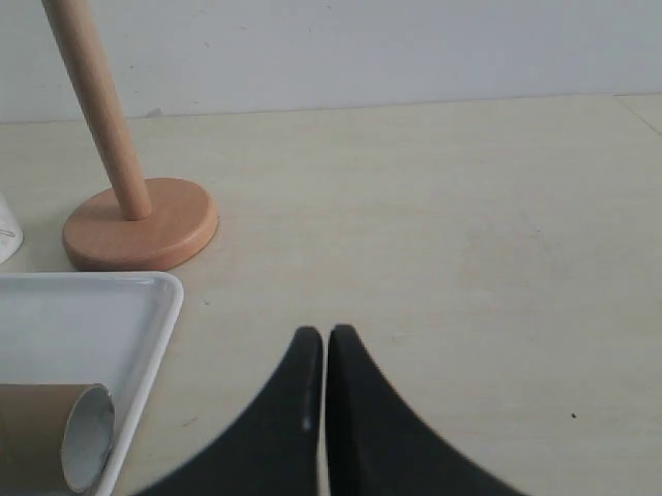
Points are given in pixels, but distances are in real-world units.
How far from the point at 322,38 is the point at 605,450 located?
505 mm

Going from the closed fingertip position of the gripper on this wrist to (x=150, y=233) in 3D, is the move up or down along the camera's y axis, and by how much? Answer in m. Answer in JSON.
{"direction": "up", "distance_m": 0.027}

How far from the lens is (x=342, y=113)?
65.4 cm

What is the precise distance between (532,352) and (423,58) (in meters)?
0.412

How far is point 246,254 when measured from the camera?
0.425 meters

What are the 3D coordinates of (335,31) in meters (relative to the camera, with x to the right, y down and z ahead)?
(0.007, -0.231, 0.604)

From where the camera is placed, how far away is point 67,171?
1.846 ft

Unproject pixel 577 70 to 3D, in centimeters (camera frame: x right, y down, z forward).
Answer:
(30.6, -19.3, 63.5)

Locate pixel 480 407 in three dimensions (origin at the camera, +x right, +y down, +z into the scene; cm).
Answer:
(8.7, 10.5, 29.6)

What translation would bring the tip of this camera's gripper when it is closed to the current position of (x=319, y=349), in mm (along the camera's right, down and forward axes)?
(-2, -7, -17)

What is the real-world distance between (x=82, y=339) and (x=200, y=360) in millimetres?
88

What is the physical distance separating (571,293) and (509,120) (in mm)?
299

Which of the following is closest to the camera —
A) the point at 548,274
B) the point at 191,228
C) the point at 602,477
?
the point at 602,477

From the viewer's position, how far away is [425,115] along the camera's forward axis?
63.4cm

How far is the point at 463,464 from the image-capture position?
0.066 meters

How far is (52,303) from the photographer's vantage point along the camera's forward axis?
0.386m

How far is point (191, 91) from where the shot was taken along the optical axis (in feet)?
2.128

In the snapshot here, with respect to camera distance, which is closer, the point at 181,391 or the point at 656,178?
the point at 181,391

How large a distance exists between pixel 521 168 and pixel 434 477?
0.495 metres

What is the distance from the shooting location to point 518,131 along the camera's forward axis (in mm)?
581

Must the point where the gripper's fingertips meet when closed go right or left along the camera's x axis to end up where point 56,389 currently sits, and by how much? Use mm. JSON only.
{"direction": "left", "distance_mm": 134}

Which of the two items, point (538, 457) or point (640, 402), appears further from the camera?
point (640, 402)

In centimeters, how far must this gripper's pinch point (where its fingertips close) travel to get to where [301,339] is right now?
1.9

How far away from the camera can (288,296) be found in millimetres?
381

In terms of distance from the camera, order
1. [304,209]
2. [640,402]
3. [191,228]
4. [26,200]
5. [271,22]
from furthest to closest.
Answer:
[271,22], [26,200], [304,209], [191,228], [640,402]

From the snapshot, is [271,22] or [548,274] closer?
[548,274]

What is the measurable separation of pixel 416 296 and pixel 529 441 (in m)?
0.124
